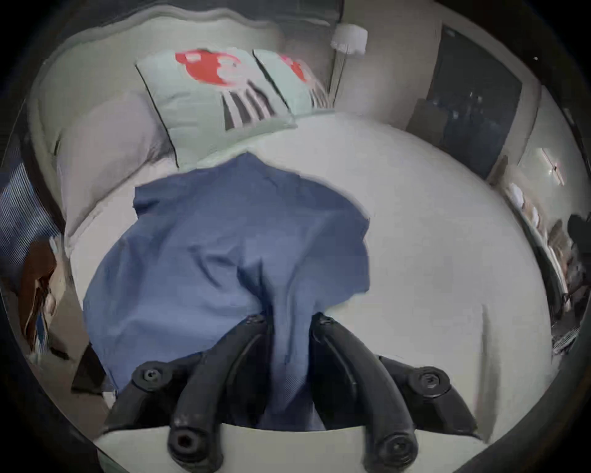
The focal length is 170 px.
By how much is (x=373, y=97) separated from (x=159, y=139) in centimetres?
261.3

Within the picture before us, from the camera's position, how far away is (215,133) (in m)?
0.320

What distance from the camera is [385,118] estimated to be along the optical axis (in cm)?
187.8

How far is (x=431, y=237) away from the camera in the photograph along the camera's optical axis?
0.264m

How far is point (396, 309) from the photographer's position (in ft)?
0.544

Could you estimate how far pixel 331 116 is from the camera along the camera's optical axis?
0.765 m

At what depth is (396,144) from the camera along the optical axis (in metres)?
0.626

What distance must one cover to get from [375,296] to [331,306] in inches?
2.21

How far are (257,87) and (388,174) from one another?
43.1 centimetres

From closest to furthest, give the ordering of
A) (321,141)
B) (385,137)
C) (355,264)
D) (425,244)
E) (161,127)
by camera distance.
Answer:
(355,264), (425,244), (161,127), (321,141), (385,137)

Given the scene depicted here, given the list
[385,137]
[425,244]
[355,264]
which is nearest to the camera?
[355,264]

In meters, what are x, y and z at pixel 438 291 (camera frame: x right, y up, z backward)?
(0.211, -0.082, -0.195)

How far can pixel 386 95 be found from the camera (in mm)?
1655

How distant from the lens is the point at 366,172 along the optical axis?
0.372m

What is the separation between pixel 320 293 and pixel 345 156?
380 mm

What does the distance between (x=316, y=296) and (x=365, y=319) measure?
58mm

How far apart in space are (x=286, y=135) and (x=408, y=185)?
36.8cm

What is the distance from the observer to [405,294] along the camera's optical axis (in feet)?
0.587

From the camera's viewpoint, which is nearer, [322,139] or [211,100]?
[211,100]

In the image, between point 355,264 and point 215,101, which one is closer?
point 355,264

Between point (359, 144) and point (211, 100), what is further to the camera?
point (359, 144)

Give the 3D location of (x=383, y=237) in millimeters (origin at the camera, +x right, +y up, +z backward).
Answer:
(131, -2, -242)

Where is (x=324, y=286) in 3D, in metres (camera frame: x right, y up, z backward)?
(0.028, -0.049, -0.165)
